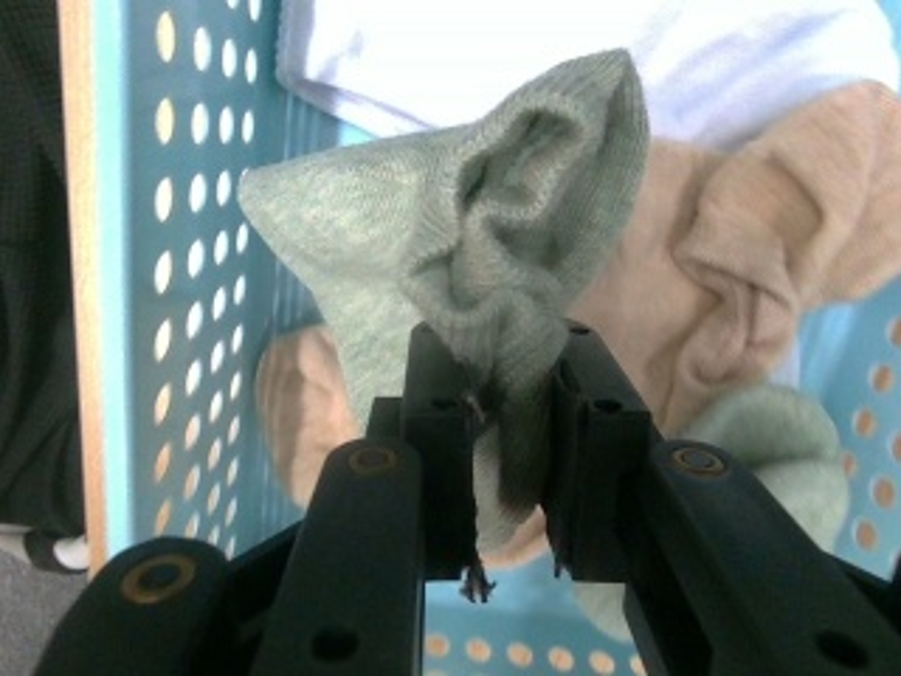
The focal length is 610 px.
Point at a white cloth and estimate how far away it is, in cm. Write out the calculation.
Location: (404, 63)
Edges: (280, 74), (896, 74)
Apparent size = 896 - 280 = 616 px
Physical size ~ 16.5 cm
Distance from the camera = focal length * physical size / apparent size = 610 * 16.5 / 616 = 16.3 cm
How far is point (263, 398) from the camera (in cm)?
19.8
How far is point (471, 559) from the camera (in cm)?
8.1
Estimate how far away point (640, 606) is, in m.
0.074
